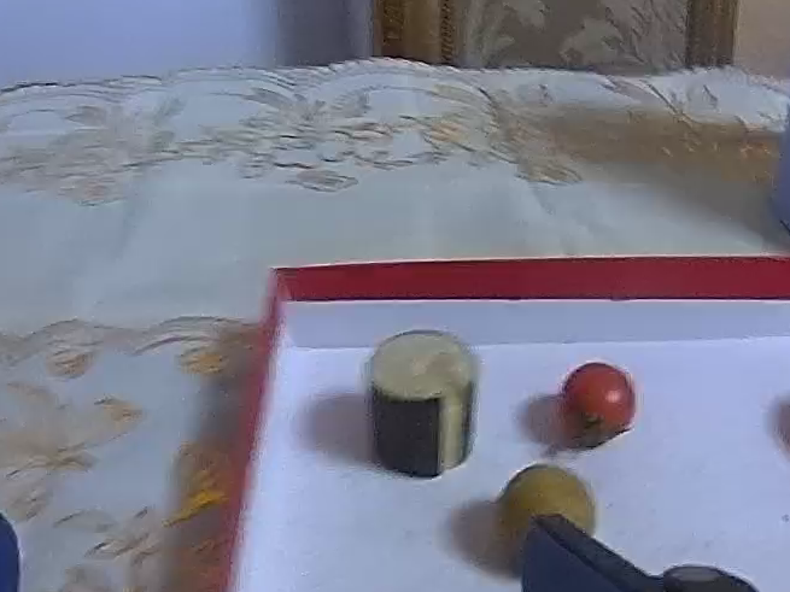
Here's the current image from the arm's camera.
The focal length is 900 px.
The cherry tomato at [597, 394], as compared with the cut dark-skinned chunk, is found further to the right in the image.
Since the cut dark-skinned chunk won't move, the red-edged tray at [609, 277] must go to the left in the image to meet it.
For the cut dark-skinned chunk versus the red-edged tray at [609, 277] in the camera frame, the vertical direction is down.
